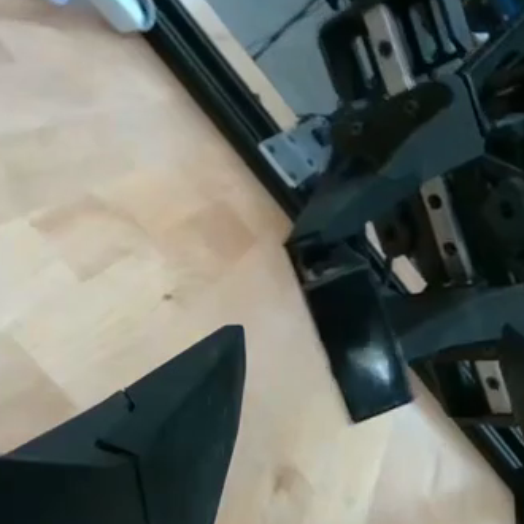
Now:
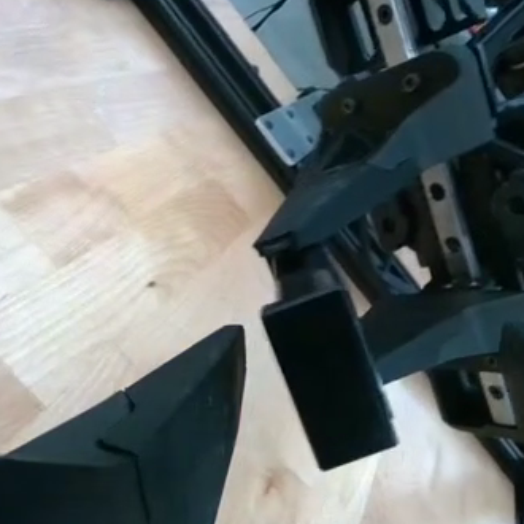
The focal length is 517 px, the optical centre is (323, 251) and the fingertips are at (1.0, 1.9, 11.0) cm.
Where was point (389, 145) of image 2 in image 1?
[394, 159]
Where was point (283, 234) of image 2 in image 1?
[310, 233]
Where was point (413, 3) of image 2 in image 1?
[409, 40]
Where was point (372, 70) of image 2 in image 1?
[372, 97]
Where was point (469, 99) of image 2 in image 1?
[461, 119]
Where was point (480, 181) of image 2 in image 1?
[472, 192]
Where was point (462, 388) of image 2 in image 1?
[462, 381]
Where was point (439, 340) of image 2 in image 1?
[442, 327]
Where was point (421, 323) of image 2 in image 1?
[426, 312]
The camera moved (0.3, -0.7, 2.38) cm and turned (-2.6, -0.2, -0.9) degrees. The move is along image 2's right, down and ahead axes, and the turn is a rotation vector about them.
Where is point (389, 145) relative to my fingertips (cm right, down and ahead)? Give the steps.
Same point in image 1: (394, 159)
Lens distortion: small
Without the rotation = (394, 159) rotated by (2.6, 0.2, 0.9) degrees = (398, 136)
Shift in x = 398 - 389 = 9 px, too small to triangulate
Depth ≈ 14.6 cm
Right of the camera = (x - centre x) × depth / focal length = (389 - 323) × 14.6 / 517 = 1.9 cm
Down from the camera = (y - centre y) × depth / focal length = (145 - 251) × 14.6 / 517 = -3.0 cm
Offset = (right, down, depth) - fingertips = (1.9, -3.0, 14.6) - (1.0, 1.9, 11.0) = (0.9, -4.9, 3.6) cm
Would the fingertips close on that exact spot? no
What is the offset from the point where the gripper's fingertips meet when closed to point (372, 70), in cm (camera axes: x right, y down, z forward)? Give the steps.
Same point in image 1: (372, 97)
Lens distortion: small
Without the rotation = (372, 97) rotated by (2.6, 0.2, 0.9) degrees = (377, 72)
Shift in x = 377 - 372 = 5 px, too small to triangulate
Depth ≈ 19.1 cm
Right of the camera = (x - centre x) × depth / focal length = (372 - 323) × 19.1 / 517 = 1.8 cm
Down from the camera = (y - centre y) × depth / focal length = (70 - 251) × 19.1 / 517 = -6.7 cm
Offset = (right, down, depth) - fingertips = (1.8, -6.7, 19.1) - (1.0, 1.9, 11.0) = (0.8, -8.6, 8.1) cm
Would the fingertips close on that exact spot? no
